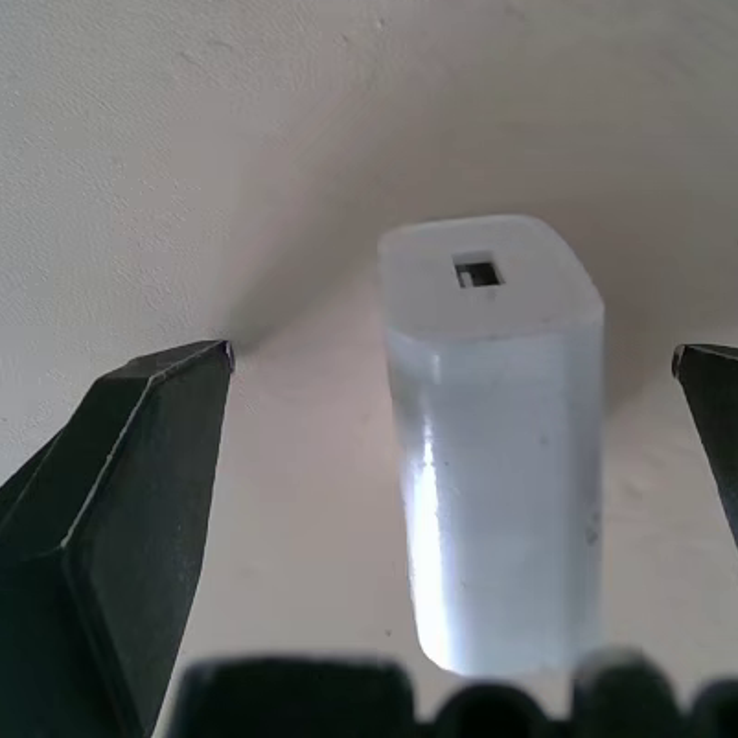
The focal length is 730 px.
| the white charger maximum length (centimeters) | 5.6 |
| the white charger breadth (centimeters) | 2.3 |
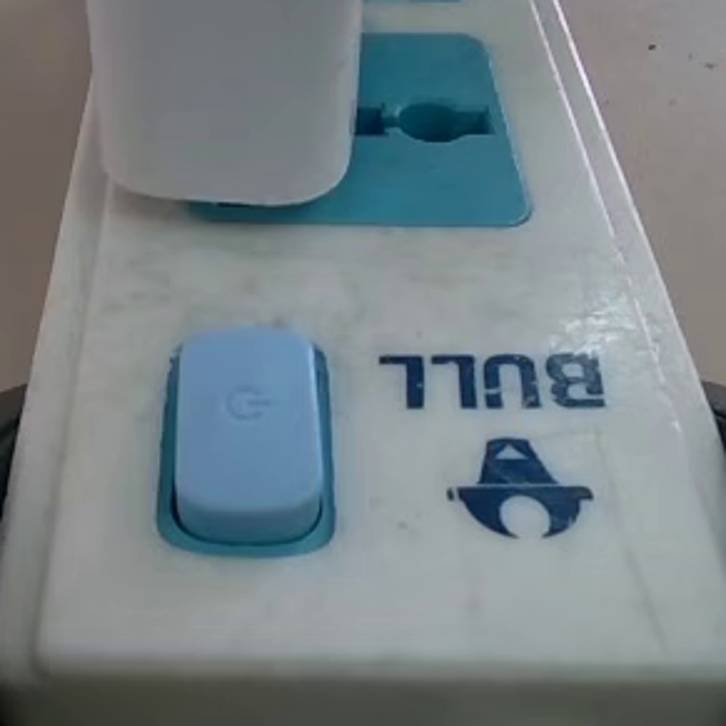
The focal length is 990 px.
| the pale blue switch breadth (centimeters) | 1.1 |
